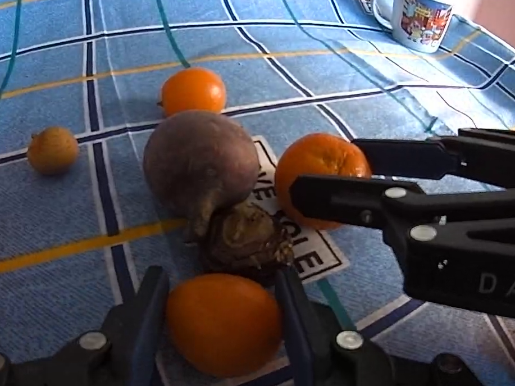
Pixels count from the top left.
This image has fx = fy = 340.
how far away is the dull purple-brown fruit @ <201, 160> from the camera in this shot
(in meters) 0.131
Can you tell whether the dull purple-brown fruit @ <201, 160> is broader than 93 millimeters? no
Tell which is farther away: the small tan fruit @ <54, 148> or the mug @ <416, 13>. mug
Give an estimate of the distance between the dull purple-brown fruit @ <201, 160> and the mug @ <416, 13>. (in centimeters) 40.3
